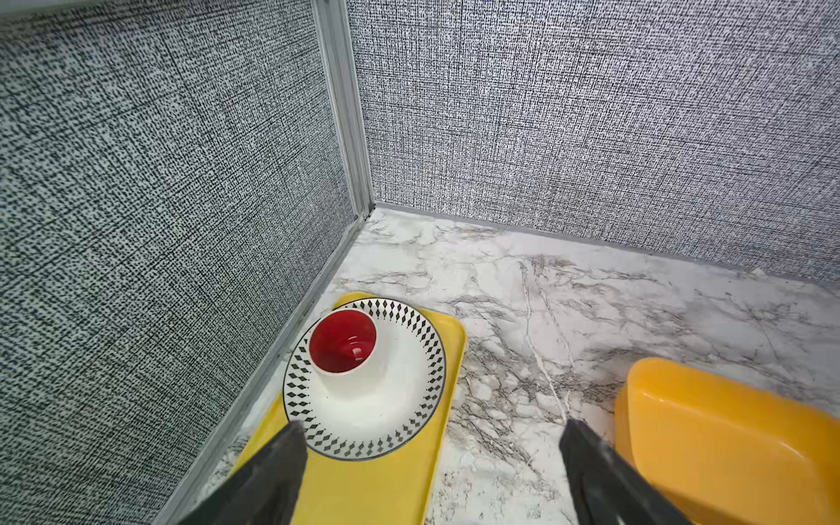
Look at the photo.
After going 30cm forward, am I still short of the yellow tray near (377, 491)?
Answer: Nope.
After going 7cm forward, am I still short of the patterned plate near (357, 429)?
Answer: Yep.
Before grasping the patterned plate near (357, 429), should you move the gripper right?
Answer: Nope.
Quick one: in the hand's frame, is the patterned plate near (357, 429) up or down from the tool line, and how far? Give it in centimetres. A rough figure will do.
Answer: down by 23
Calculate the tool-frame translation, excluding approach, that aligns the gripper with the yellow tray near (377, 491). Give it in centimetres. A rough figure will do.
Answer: left by 6, then down by 26
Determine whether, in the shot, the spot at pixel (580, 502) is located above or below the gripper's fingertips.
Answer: Below.
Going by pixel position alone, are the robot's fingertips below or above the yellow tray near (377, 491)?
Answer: Above.
